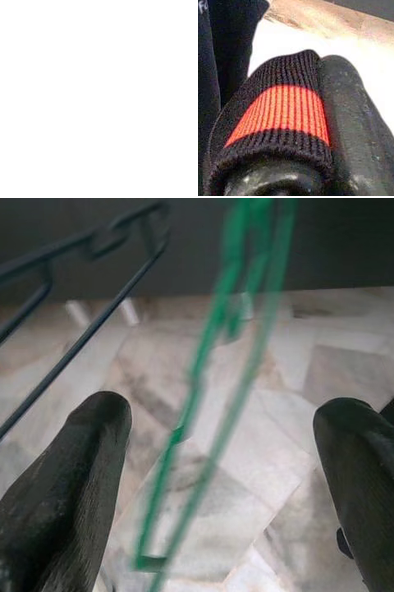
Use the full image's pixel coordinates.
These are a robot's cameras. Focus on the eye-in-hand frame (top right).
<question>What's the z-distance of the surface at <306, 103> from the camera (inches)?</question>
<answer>2.5 inches</answer>
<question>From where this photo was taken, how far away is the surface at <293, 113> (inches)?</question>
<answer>2.4 inches</answer>
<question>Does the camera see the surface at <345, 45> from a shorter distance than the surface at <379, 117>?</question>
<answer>no</answer>
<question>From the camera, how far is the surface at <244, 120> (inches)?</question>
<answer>2.5 inches</answer>
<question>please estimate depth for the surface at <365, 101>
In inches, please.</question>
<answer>2.8 inches</answer>
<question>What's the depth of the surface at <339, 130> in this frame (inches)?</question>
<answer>2.4 inches</answer>
